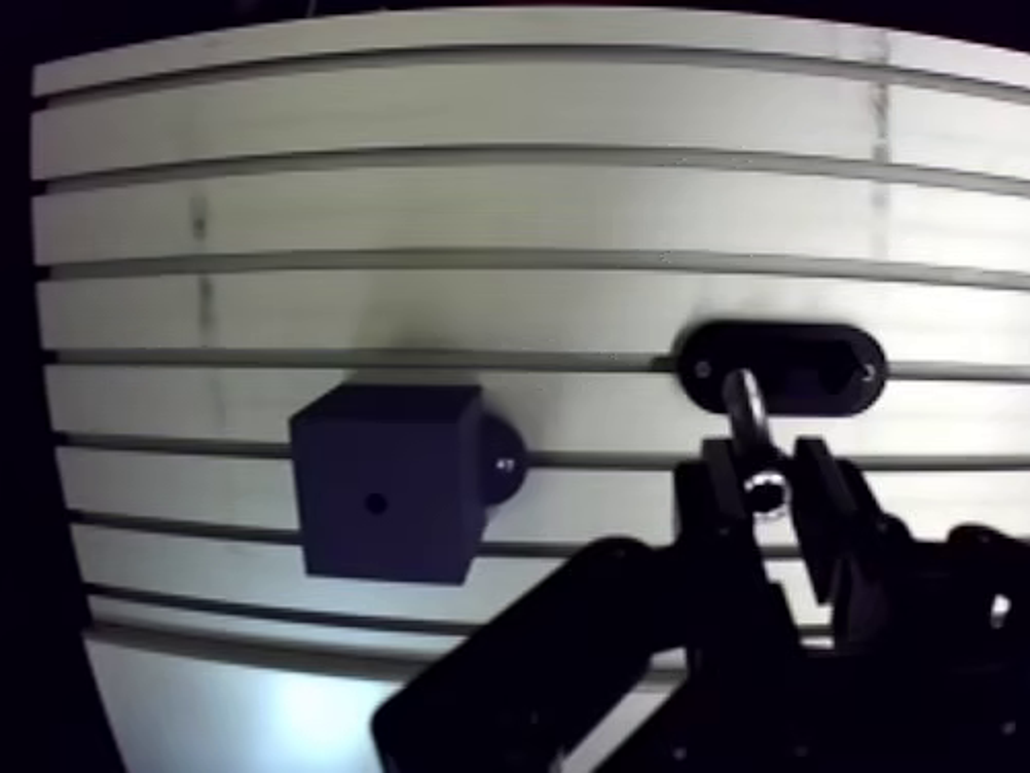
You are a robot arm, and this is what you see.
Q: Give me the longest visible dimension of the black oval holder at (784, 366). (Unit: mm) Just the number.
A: 107
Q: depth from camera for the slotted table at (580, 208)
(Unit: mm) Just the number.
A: 366
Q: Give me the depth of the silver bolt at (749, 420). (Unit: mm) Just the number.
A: 190
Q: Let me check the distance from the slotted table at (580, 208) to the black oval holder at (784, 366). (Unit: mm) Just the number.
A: 122
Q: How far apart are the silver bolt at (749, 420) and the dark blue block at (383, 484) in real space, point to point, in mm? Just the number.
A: 189
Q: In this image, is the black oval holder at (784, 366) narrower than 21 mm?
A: No
